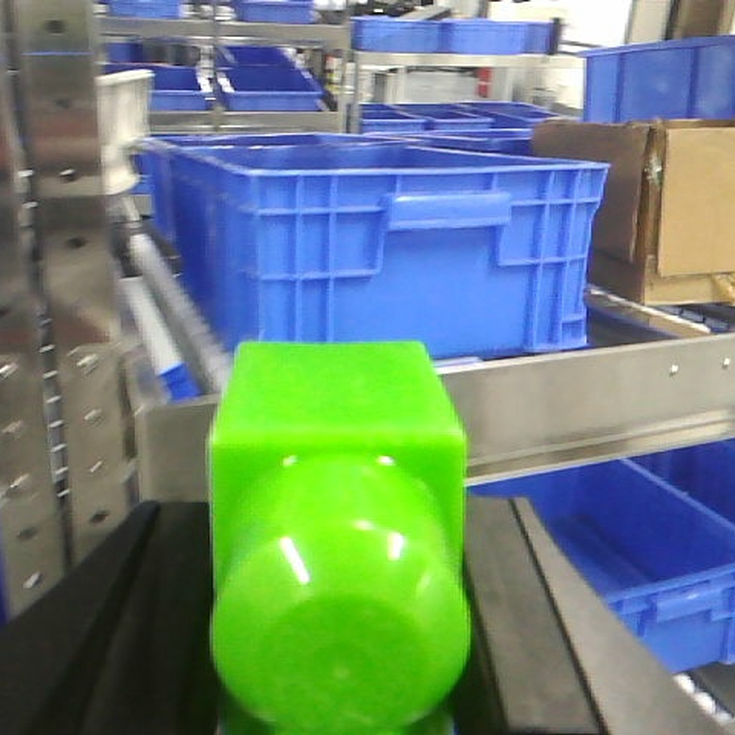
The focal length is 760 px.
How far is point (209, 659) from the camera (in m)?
0.09
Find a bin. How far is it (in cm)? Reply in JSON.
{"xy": [385, 245], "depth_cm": 57.7}
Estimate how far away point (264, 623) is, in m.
0.08
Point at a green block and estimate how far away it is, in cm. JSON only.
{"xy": [340, 506], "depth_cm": 8.2}
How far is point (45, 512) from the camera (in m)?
0.58
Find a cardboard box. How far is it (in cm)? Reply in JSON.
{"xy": [720, 201], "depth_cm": 75.6}
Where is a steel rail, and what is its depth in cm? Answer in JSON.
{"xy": [613, 391], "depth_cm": 68.6}
